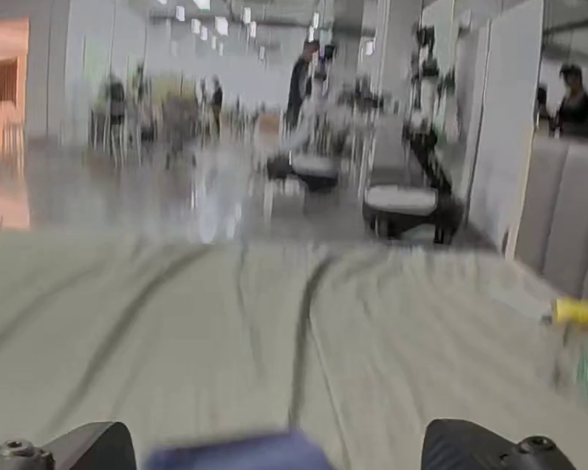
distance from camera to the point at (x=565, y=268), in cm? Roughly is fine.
85 cm
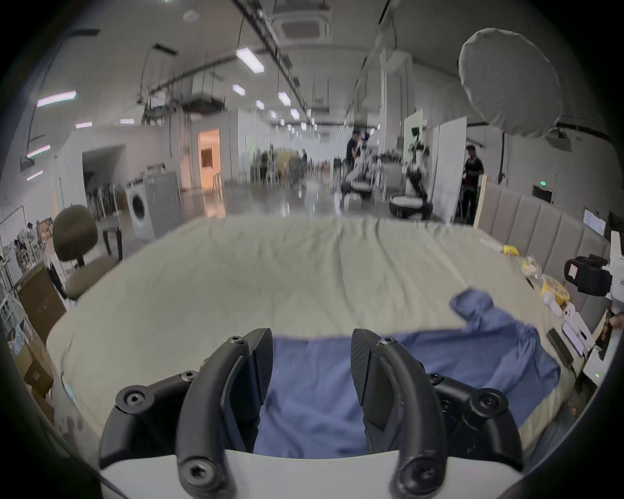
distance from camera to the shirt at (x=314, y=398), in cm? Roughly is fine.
21 cm
